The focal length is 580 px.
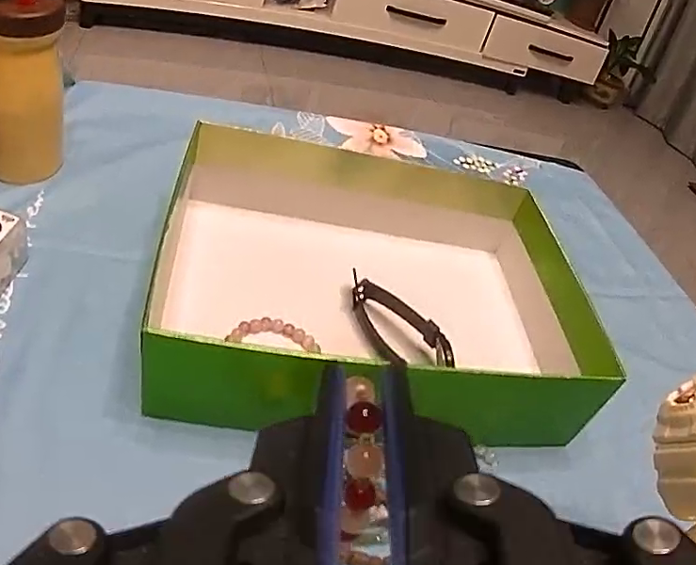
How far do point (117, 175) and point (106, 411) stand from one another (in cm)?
22.4

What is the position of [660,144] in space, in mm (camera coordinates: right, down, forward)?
(1494, -632, 2418)

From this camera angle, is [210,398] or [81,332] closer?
[210,398]

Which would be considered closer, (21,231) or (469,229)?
(21,231)

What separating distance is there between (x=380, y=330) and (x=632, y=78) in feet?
9.200

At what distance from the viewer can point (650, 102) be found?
8.510 feet

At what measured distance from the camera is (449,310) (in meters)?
0.439

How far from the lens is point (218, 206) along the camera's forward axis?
45.0 centimetres

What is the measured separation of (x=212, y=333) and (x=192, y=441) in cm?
7.8

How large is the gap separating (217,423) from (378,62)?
1.968 m

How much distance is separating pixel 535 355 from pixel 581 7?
7.582ft

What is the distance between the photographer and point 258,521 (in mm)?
72

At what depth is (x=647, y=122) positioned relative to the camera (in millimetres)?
2626

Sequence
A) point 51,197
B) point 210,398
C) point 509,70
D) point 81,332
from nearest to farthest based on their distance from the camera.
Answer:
1. point 210,398
2. point 81,332
3. point 51,197
4. point 509,70

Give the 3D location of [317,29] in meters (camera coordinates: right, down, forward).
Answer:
(-0.106, -0.862, 1.848)

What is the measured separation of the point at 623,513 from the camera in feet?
1.095

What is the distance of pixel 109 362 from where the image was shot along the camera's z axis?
319 mm

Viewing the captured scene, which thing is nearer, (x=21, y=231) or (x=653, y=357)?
(x=21, y=231)

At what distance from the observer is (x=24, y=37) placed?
0.331 m

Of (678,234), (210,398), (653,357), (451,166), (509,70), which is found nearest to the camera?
(210,398)

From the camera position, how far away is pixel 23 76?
352 mm

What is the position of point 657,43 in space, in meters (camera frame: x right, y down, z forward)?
(1.582, -1.184, 2.456)

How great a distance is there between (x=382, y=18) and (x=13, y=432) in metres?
1.911
